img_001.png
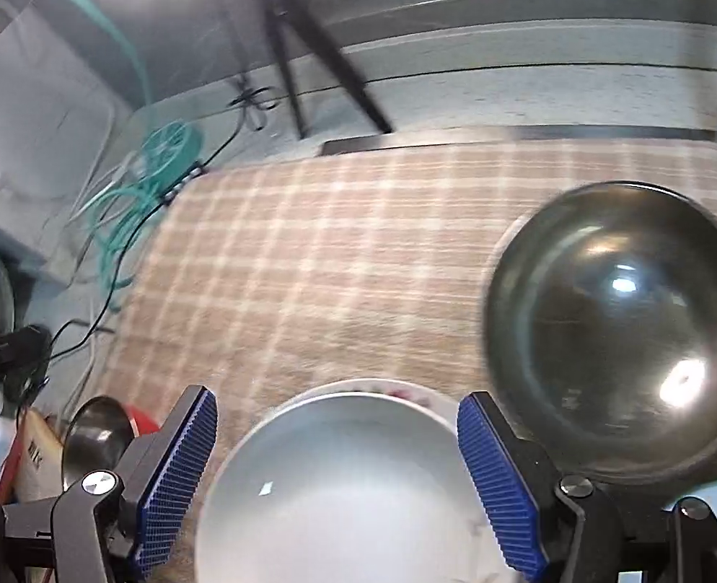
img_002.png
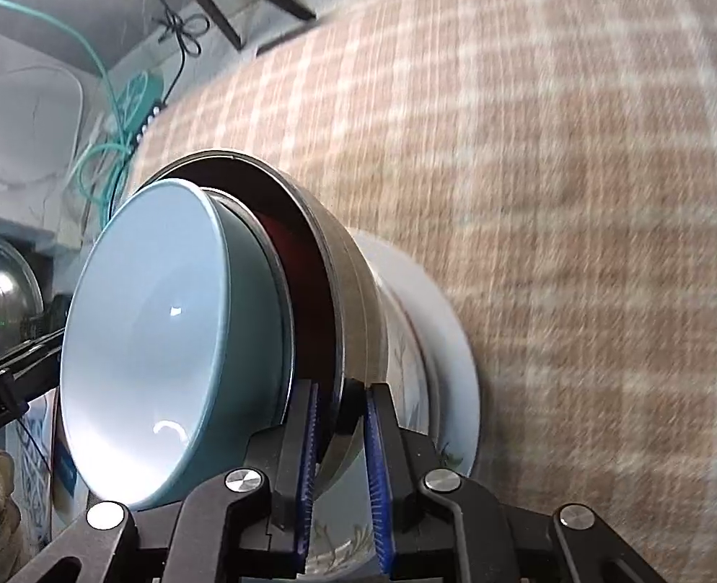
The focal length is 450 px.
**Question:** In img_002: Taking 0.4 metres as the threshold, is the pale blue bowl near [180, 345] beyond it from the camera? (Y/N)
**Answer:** N

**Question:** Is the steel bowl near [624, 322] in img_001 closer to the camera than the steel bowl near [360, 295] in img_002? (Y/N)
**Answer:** N

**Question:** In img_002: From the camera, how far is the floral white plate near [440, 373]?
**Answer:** 0.201 metres

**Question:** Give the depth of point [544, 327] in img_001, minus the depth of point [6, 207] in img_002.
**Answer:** -0.312 metres

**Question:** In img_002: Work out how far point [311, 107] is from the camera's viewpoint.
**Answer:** 0.318 metres

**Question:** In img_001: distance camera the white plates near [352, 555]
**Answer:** 0.219 metres

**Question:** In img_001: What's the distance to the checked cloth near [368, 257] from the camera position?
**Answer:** 0.331 metres

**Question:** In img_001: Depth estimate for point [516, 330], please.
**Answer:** 0.195 metres

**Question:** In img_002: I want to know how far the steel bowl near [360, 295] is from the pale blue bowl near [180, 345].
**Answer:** 0.067 metres

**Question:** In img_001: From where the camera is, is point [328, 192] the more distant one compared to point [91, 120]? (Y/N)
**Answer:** N

